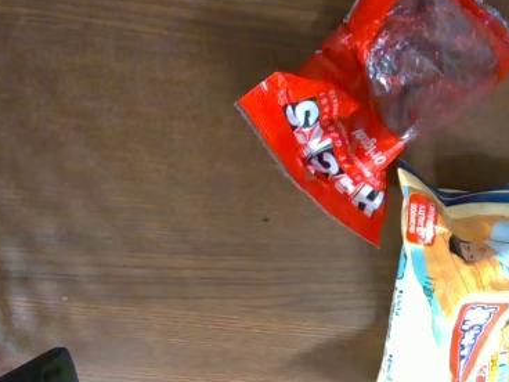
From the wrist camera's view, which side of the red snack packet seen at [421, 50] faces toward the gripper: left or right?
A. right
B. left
B
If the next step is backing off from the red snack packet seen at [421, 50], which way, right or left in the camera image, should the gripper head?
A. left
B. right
A
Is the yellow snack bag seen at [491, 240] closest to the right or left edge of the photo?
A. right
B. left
A
